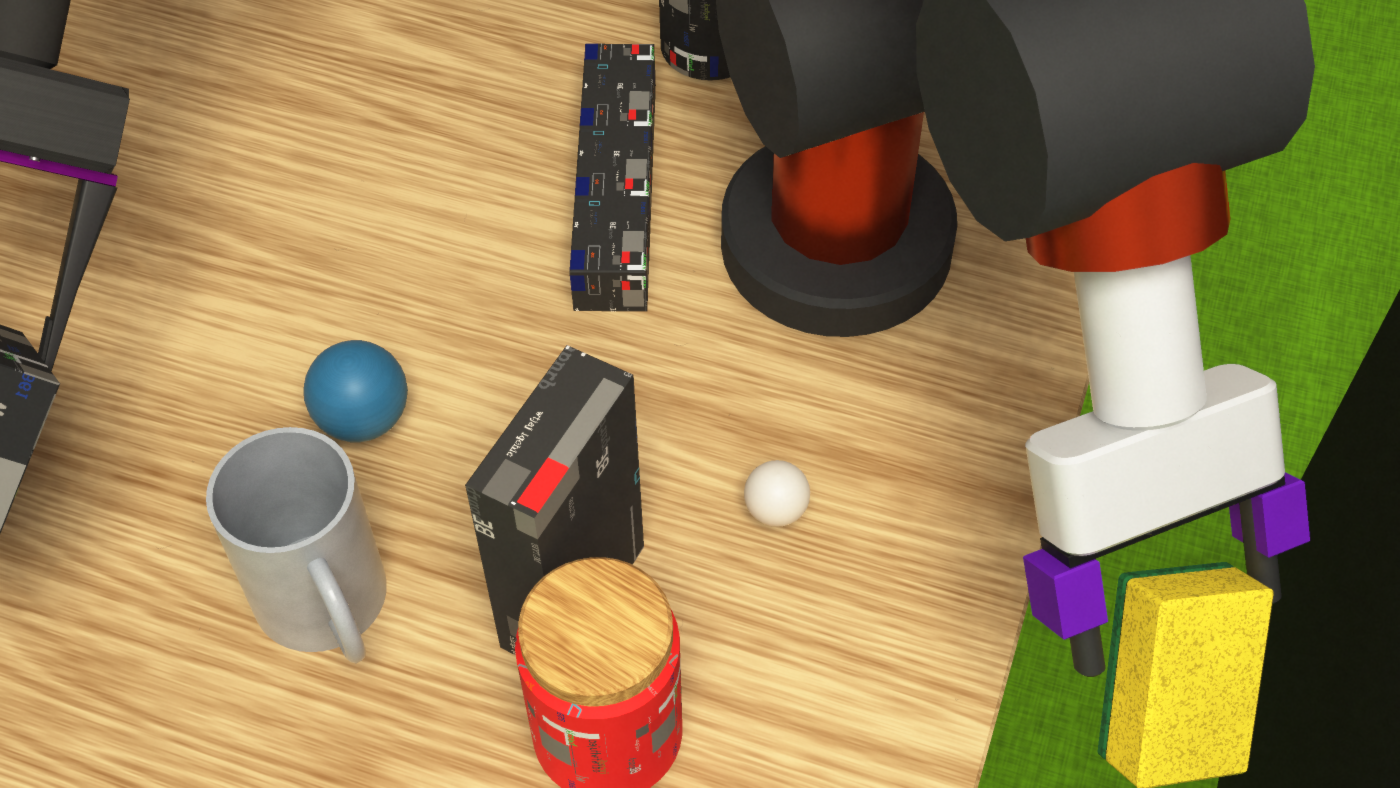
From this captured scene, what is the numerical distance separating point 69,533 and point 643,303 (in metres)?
0.345

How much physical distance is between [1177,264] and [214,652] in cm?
52.7

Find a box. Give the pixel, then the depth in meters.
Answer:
[558, 483], 0.792 meters

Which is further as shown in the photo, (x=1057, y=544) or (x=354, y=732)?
(x=354, y=732)

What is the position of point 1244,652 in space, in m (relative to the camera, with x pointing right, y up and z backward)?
(0.244, -0.116, -0.794)

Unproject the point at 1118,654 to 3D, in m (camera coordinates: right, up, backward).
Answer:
(0.190, -0.118, -0.805)

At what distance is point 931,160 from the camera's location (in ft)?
3.666

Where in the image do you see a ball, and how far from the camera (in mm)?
(777, 493), 940 mm

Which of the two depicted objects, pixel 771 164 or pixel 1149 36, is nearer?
pixel 1149 36

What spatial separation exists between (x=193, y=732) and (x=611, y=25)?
1.786ft

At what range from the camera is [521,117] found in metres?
1.140

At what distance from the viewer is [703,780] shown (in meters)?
0.884

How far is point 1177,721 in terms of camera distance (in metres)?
0.792

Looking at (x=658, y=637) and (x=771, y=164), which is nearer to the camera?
(x=658, y=637)

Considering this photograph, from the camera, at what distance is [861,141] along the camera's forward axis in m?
0.941

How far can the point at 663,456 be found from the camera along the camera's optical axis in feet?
3.258

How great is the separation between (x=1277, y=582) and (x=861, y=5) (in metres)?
0.338

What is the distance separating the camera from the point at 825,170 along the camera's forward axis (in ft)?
3.160

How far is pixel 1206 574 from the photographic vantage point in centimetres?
80.4
